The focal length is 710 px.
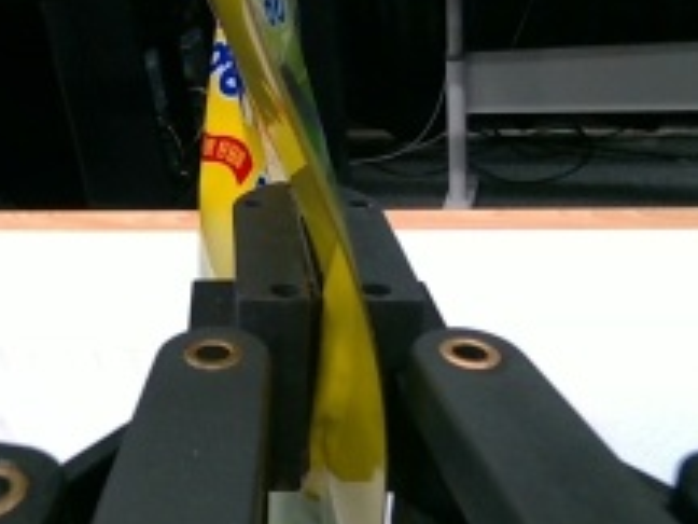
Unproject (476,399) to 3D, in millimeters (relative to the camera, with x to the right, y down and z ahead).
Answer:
(11, 13, 68)

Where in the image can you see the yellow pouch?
[266,72]

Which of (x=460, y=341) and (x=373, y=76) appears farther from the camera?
(x=373, y=76)

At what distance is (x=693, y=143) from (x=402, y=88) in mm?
769

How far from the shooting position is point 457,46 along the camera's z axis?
1.575m

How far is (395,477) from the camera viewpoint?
3.22 inches

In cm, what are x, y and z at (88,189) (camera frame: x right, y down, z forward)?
(-62.9, -17.4, 162.1)

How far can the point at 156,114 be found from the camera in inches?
64.96

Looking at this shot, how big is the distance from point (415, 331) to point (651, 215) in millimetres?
428

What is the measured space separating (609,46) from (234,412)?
5.597 feet

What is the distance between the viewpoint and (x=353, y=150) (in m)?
2.086

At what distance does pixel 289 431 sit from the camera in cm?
8.4

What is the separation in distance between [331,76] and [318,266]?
1.550m

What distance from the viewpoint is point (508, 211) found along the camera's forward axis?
1.631 ft

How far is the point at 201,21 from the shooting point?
192.9 cm

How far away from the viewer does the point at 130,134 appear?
1600 mm

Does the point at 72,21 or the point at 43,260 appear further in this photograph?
the point at 72,21

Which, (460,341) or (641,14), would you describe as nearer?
(460,341)
